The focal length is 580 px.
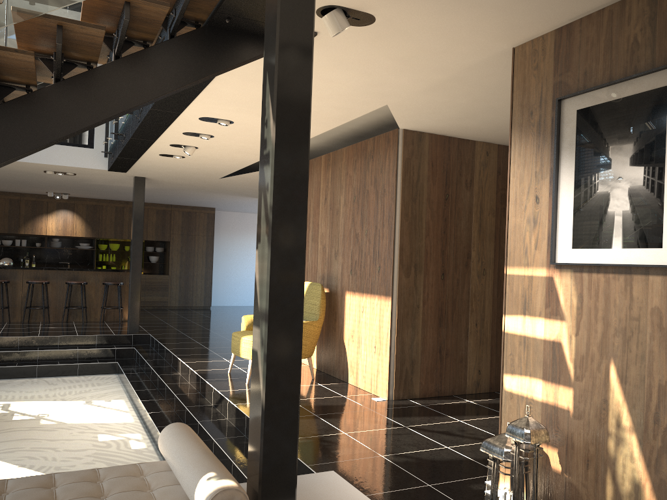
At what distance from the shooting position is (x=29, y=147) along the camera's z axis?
2.93 m

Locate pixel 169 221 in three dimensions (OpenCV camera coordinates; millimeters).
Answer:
(-4248, -953, 14917)

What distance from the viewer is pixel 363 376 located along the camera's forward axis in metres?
6.13

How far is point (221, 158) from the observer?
7820mm

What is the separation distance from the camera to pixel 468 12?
10.1 feet

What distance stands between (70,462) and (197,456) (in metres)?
3.39

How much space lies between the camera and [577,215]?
3.02m

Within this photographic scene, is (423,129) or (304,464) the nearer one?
(304,464)

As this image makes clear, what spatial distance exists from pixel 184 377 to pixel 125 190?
6207mm

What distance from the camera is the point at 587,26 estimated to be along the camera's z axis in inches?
120

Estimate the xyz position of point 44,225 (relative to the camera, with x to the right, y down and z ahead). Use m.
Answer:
(-6.83, -0.76, 13.66)

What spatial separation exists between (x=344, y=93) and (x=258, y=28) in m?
1.37

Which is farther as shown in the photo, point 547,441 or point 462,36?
point 462,36

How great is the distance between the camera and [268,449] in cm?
250

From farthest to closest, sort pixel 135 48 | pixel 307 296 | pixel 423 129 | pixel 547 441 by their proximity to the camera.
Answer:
1. pixel 307 296
2. pixel 423 129
3. pixel 135 48
4. pixel 547 441

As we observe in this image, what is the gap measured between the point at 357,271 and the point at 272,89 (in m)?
3.96

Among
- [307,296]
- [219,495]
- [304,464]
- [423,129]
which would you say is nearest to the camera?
[219,495]

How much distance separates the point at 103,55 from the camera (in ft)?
11.5

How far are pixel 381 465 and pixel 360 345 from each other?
2.42 metres

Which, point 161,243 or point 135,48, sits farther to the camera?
point 161,243

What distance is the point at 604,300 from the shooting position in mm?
2880

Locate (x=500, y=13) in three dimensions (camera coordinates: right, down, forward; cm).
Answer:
(89, -130, 307)

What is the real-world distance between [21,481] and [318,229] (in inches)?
200
